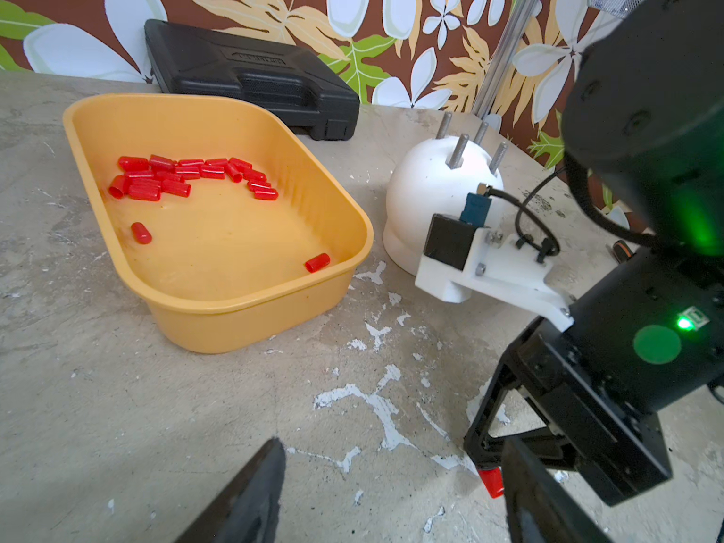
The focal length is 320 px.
Q1. Would a ruler show the yellow tray at [221, 279] as wider than 30 cm?
A1. No

